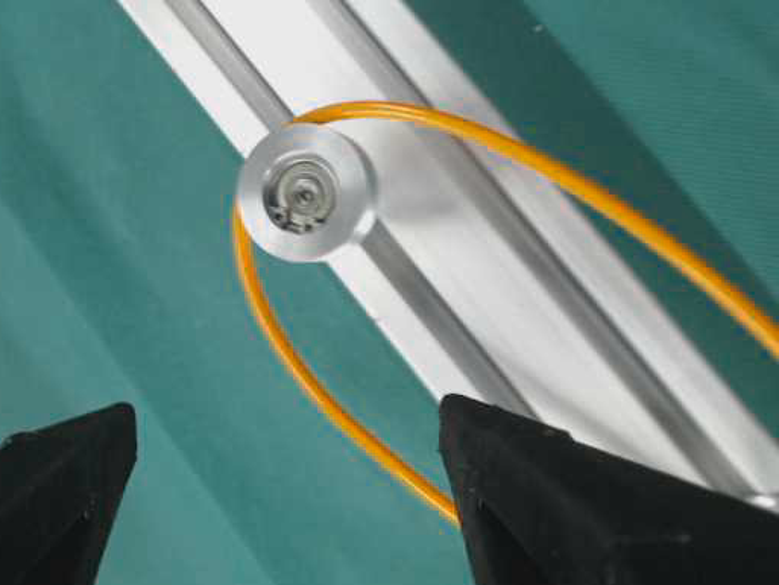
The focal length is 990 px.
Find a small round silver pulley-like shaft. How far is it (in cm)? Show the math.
Position in the image: (304, 196)
Endpoints: (243, 220), (367, 163)
Size in pixels = √((367 - 243)² + (220 - 163)²) = 136 px
Real size ≈ 3.2 cm
Depth = focal length × real size / size in pixels = 990 × 3.2 / 136 = 23.3 cm
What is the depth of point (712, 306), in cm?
26.7
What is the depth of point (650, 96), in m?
0.266
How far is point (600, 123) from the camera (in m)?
0.271
